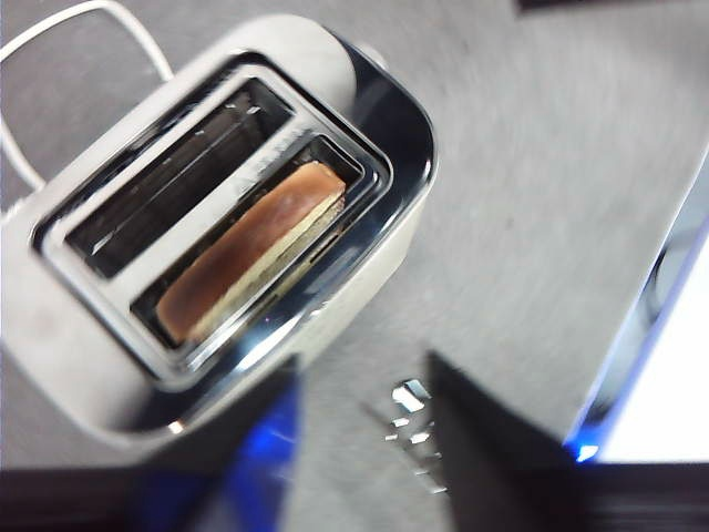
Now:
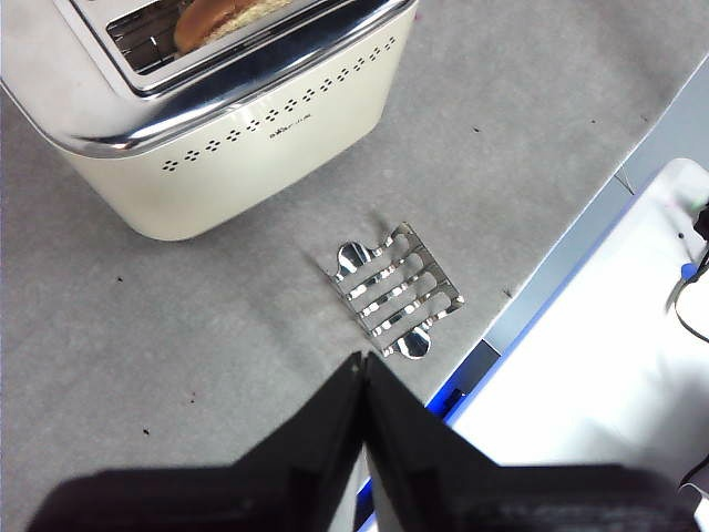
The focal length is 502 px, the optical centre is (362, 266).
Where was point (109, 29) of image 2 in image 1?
[130, 301]
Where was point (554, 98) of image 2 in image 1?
[585, 168]
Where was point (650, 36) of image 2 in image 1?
[674, 72]
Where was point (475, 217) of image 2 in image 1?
[530, 321]
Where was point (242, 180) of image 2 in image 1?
hidden
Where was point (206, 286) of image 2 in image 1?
hidden
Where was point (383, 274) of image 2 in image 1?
hidden
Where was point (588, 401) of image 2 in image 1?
hidden
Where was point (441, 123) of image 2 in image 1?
[472, 226]
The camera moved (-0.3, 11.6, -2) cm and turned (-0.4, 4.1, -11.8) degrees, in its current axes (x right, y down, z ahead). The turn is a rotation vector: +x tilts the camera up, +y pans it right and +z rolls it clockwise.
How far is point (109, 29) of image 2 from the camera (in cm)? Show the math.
In image 1: (130, 301)
Lens distortion: small
Corrected for the turn = (130, 301) rotated by (0.4, -4.1, 11.8) degrees = (83, 245)
Parallax in y = 245 - 29 = 216 px
Pixels from centre = 245 - 266 = -21 px
Depth = (focal length * move down - pixels from centre * move ahead) / parallax = (502 * 11.6 - (-21) * (-2)) / 216 = (5823.2 - 42) / 216 = 5781.2 / 216 = 26.8 cm
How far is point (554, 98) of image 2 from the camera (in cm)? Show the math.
In image 1: (585, 168)
Lens distortion: small
Corrected for the turn = (585, 168) rotated by (0.4, -4.1, 11.8) degrees = (559, 210)
Parallax in y = 210 - 98 = 112 px
Pixels from centre = 210 - 266 = -56 px
Depth = (focal length * move down - pixels from centre * move ahead) / parallax = (502 * 11.6 - (-56) * (-2)) / 112 = (5823.2 - 112) / 112 = 5711.2 / 112 = 51.0 cm
